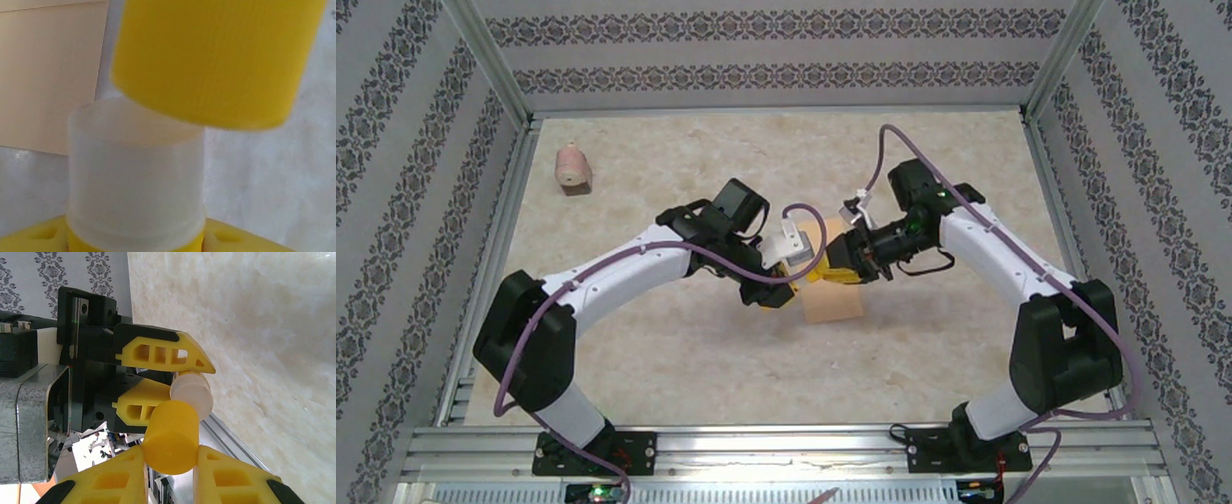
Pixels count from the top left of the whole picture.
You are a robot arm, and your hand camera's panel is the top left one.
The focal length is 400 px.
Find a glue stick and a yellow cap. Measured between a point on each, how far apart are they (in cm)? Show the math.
Glue stick: at (135, 243), depth ≈ 6.2 cm
Yellow cap: at (221, 21), depth ≈ 4.4 cm
Offset in the image plane ≈ 3.2 cm
Depth offset = 6.2 − 4.4 = 1.8 cm
Distance = √(offset in the image plane² + depth offset²) = √(3.2² + 1.8²) = 3.7 cm
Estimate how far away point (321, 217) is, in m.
0.252
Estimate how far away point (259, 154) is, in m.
0.249
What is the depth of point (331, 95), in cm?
27.3
